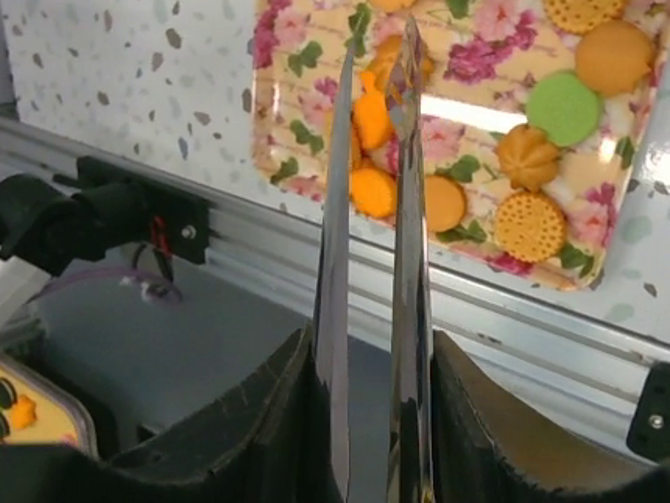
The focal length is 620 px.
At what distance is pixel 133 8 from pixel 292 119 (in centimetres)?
20.8

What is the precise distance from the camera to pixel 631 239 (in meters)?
0.370

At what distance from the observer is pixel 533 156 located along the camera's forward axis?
0.371 metres

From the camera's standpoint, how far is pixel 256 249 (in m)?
0.580

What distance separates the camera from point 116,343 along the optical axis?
0.785 m

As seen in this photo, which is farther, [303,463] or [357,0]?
[357,0]

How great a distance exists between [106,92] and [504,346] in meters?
0.471

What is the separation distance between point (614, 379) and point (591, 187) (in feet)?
0.442

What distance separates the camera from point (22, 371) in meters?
0.846

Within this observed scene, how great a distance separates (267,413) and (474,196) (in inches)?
13.96

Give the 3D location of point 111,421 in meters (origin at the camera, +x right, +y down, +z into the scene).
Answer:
(-0.304, 0.232, 0.851)

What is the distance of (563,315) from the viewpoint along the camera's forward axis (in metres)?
0.414

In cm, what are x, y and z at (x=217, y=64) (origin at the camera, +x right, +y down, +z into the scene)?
(-10.1, -16.1, 53.8)

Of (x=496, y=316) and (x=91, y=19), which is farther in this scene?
(x=91, y=19)

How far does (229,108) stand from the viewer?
54.5cm

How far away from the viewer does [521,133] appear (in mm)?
374

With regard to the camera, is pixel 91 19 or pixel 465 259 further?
pixel 91 19

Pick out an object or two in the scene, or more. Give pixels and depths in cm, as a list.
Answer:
- cookies (552,108): 36.3 cm
